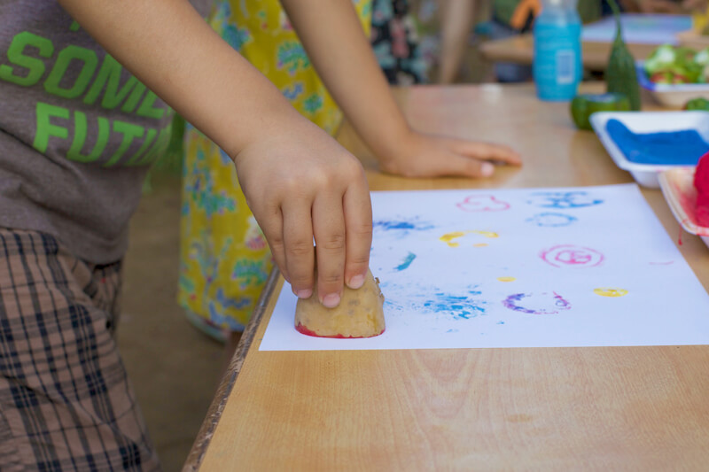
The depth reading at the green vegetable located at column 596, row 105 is 110.7 centimetres.
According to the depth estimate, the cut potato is 67.0 centimetres from the camera.
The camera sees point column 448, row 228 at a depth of 83.7 centimetres.
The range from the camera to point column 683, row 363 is 62.8 centimetres.
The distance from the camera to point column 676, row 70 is 123.6 centimetres.
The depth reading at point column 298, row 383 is 62.7 centimetres.
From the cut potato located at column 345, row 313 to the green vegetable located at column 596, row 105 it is 53.2 centimetres.
